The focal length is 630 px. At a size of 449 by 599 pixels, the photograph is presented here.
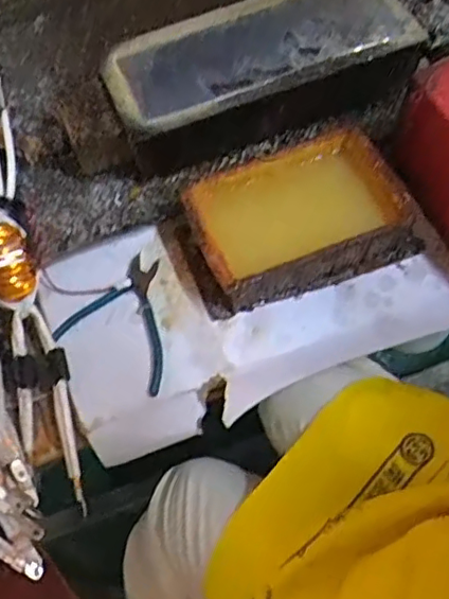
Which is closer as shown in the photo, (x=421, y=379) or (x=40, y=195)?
(x=40, y=195)

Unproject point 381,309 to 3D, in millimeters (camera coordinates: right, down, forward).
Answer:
(158, 10, 632)

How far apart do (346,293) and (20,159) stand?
400 millimetres

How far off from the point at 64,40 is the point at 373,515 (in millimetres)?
716

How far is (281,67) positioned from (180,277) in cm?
25.5

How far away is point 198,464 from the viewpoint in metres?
0.72

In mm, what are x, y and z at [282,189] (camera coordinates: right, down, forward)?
(60, -114, 651)

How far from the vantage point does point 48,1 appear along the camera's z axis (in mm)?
885

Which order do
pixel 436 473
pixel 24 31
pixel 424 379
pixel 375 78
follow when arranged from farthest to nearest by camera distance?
1. pixel 424 379
2. pixel 24 31
3. pixel 375 78
4. pixel 436 473

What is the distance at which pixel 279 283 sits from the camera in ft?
2.04

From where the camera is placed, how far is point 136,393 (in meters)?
0.61

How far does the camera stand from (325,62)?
69.0cm

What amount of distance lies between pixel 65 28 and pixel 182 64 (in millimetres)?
285

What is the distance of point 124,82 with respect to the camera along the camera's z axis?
0.69m

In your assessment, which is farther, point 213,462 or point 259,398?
point 213,462

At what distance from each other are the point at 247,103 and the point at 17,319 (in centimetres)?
32.9

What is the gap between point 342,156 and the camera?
648 millimetres

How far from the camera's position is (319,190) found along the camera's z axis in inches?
25.41

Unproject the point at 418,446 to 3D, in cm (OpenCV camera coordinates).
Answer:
(18.0, 13.6, 58.1)

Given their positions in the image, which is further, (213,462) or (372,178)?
(213,462)

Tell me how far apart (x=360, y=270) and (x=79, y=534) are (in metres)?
0.76

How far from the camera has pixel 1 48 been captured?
836mm

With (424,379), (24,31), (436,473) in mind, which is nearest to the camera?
(436,473)
